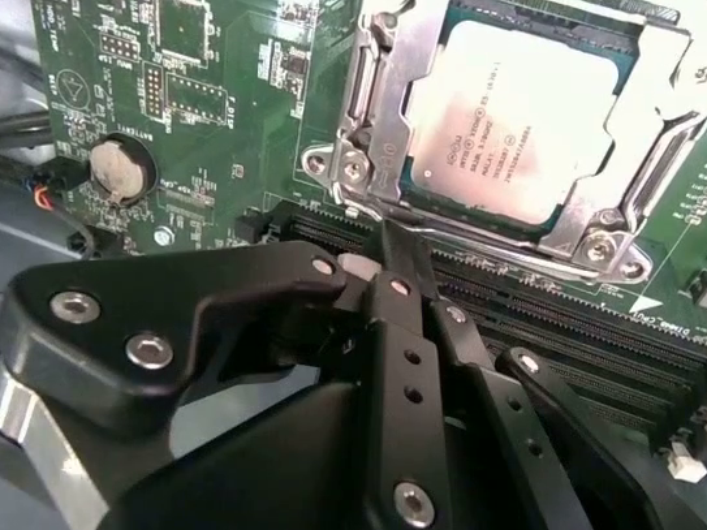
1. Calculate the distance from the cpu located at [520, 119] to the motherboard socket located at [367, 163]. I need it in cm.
4.2 cm
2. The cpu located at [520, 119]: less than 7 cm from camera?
No
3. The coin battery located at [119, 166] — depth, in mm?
171 mm
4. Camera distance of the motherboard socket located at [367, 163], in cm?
14.4 cm
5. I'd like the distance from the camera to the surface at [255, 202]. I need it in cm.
17.0 cm
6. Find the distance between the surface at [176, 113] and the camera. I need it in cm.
16.2 cm
